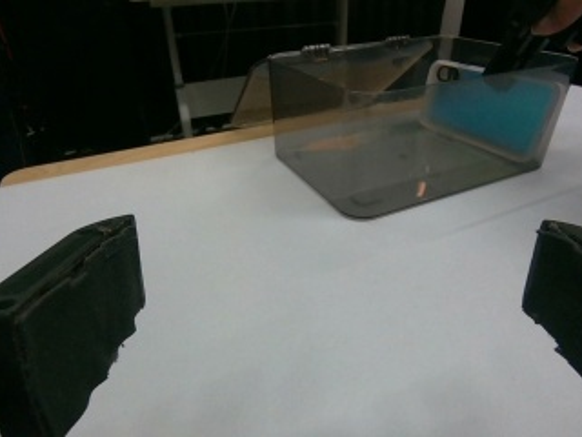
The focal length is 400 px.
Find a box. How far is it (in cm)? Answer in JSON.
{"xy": [402, 130], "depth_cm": 27.7}
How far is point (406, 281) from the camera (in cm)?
24.8
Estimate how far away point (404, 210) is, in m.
0.319
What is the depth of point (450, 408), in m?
0.176
